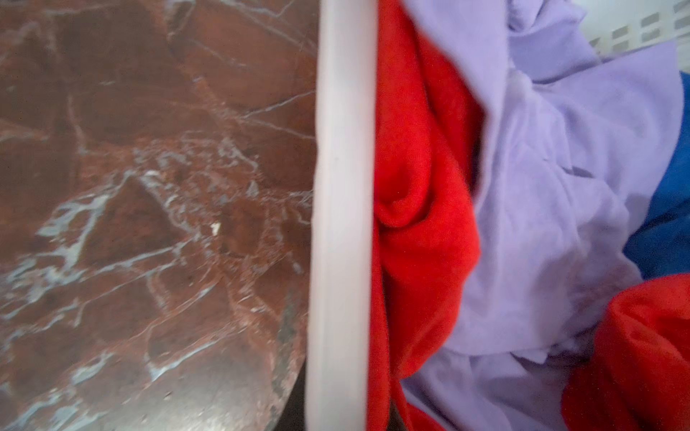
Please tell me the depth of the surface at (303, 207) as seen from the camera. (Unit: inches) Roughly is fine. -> I'd say 6 in.
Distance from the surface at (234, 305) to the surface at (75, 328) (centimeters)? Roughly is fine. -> Roughly 7 cm.
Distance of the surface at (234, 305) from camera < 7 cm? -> No
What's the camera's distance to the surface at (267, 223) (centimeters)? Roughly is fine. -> I'd estimate 15 cm.
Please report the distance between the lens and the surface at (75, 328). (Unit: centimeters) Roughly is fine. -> Maybe 12 cm.
